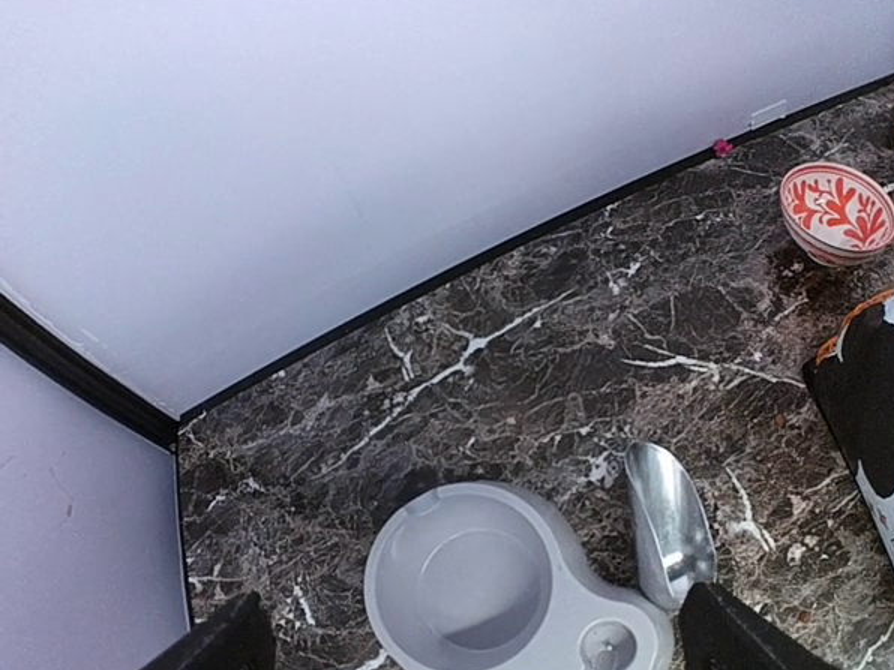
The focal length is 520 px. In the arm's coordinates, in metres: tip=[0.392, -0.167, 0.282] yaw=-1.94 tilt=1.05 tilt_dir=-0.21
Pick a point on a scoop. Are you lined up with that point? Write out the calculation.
Scoop: at (675, 544)
Spot straight below the gripper: (581, 645)
Offset right in the picture ≈ 0.064 m
Offset up in the picture ≈ 0.055 m
Picture right, in the arm's axes = (cos(yaw), sin(yaw)) = (cos(-1.94), sin(-1.94)) = (-0.361, -0.933)
Picture up, in the arm's axes = (-sin(yaw), cos(yaw)) = (0.933, -0.361)
Move = offset right · picture right + offset up · picture up = 0.064 · (-0.361, -0.933) + 0.055 · (0.933, -0.361) = (0.028, -0.080) m
Target = tip + move = (0.392, -0.167) + (0.028, -0.080) = (0.420, -0.247) m
Length of the move = √(0.028² + (-0.080)²) = 0.085 m
Lined up (within 0.02 m)? 0.085 ≥ 0.02, so no
